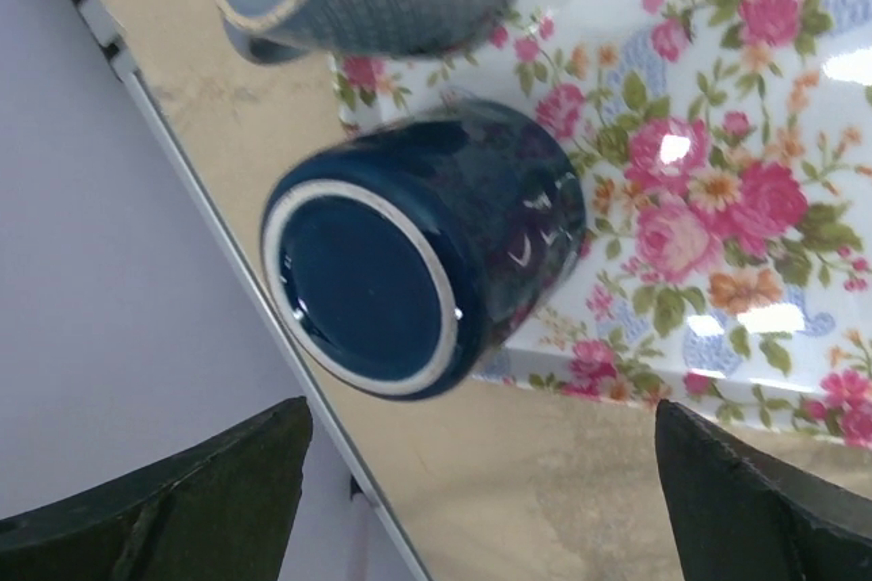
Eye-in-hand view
Prompt: Is the end effector positioned to the right of the floral tray at pixel (x=813, y=187)? Answer in JSON.
Response: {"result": false}

Prompt: Is the lateral offset of the dark blue cup at pixel (x=406, y=255) from the gripper's approach axis at most 2 inches? Answer in JSON.
Response: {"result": true}

